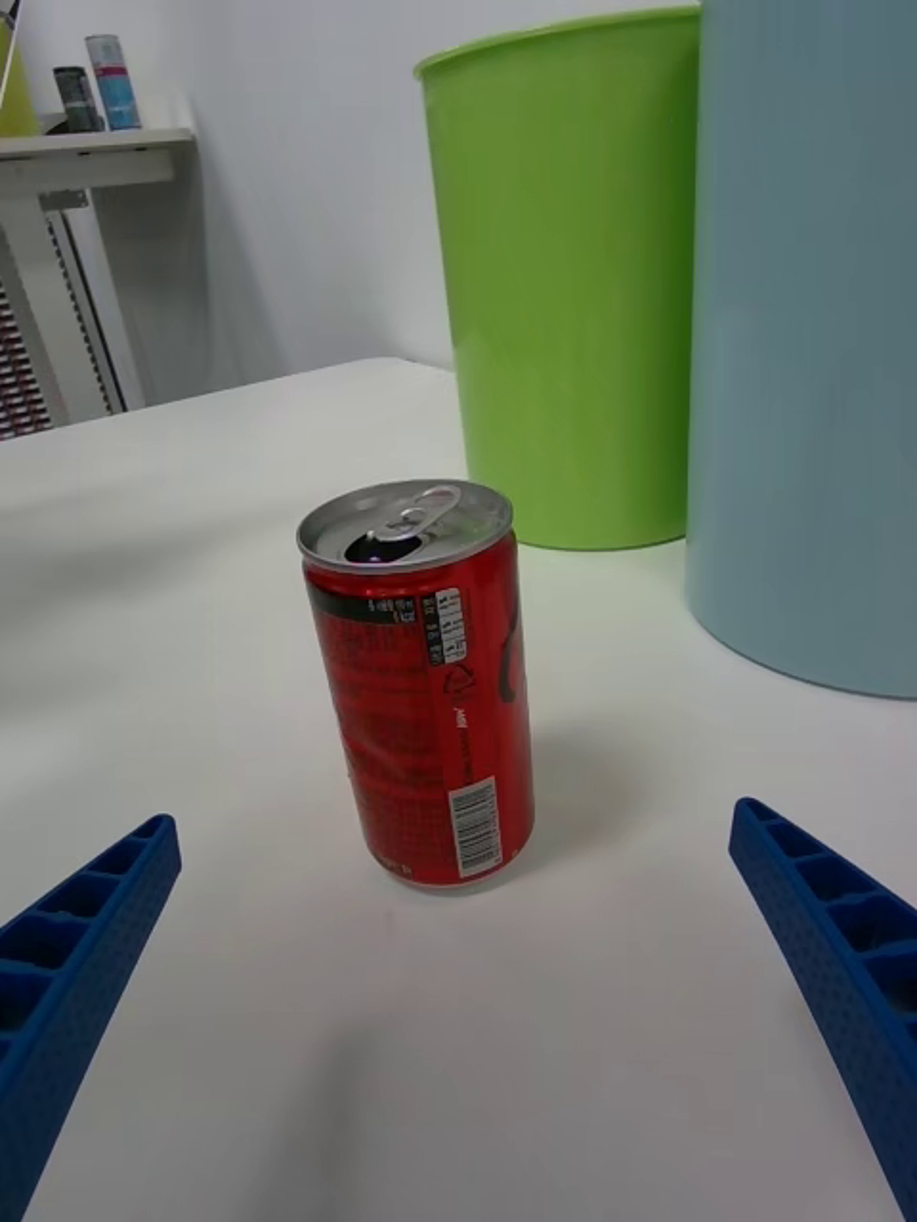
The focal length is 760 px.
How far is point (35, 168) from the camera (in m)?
1.221
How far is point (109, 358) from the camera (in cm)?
242.4
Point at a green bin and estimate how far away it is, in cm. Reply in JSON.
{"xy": [562, 268], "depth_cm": 32.3}
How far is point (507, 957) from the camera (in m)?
0.191
